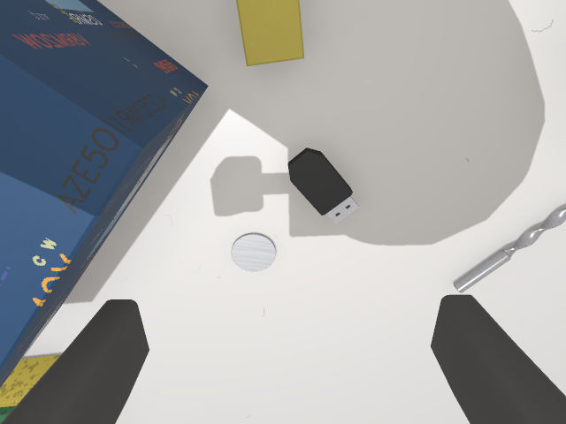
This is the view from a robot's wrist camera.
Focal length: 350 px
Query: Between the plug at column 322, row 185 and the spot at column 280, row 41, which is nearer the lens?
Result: The spot at column 280, row 41 is in front.
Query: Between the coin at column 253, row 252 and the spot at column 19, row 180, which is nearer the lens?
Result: The spot at column 19, row 180 is in front.
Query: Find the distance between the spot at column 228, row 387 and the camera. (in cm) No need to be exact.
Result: About 23cm from the camera.
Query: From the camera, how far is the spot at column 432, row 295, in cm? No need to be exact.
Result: Its depth is about 21cm.
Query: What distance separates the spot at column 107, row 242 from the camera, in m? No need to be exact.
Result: About 0.18m.
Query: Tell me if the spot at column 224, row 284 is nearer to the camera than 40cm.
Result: yes
